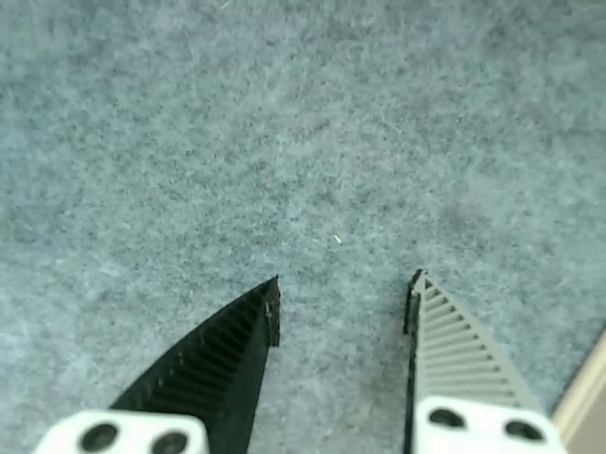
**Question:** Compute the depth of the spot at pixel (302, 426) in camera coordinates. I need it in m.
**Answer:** Its depth is about 0.134 meters.

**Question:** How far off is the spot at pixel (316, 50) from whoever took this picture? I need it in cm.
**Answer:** Somewhere near 12.1 centimeters.

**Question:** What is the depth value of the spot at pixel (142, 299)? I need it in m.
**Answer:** The camera is 0.129 meters from the spot at pixel (142, 299).

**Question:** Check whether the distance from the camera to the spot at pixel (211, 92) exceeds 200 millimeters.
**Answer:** No

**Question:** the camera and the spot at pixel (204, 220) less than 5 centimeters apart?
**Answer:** No

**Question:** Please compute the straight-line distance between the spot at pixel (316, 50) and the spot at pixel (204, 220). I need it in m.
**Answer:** ~0.058 meters

